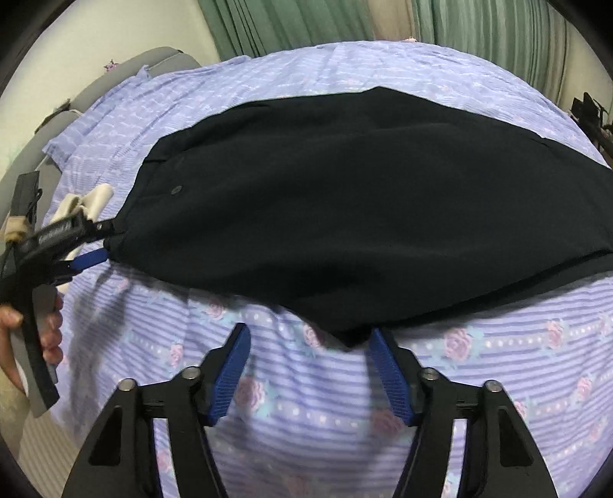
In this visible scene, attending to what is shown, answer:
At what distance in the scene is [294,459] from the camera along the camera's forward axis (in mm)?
103

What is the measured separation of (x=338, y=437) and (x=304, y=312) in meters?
0.079

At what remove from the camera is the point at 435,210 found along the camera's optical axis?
12.5 cm

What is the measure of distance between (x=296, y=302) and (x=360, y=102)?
19.9 centimetres

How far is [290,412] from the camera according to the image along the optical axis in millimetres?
120

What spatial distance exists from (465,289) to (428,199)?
58mm

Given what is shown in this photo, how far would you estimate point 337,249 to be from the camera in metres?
0.130

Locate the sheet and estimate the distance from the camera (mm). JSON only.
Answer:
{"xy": [306, 413], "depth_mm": 118}

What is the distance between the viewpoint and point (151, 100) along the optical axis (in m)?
0.542

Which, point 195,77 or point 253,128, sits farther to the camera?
point 195,77

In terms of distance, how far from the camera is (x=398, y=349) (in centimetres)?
9.0

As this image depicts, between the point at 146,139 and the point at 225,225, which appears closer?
the point at 225,225

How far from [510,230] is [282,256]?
0.147 m

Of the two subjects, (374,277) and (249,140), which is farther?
(249,140)

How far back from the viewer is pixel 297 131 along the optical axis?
0.198 m

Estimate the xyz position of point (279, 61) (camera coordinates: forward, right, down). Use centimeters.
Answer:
(54.5, -9.8, -64.4)

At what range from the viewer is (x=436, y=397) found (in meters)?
0.061

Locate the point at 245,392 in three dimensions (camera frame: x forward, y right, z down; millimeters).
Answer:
(130, -41, 82)

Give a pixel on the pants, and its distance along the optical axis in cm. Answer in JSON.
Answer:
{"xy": [345, 199], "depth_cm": 13.9}
